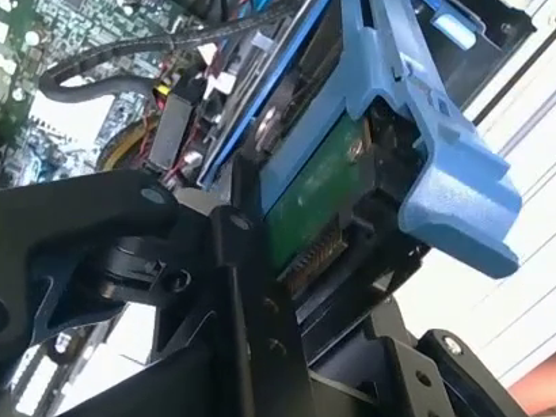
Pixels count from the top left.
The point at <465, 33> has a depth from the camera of 0.187 m.
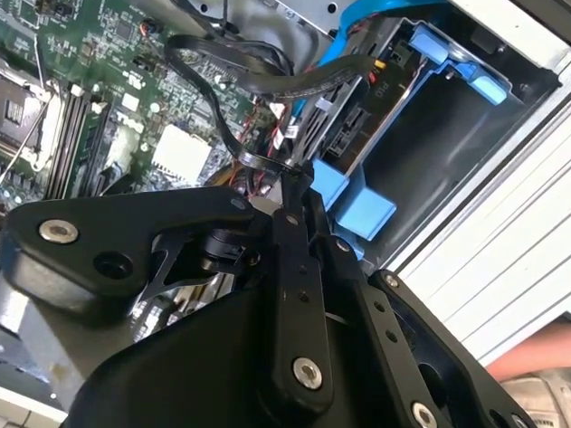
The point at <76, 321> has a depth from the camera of 0.066 m.
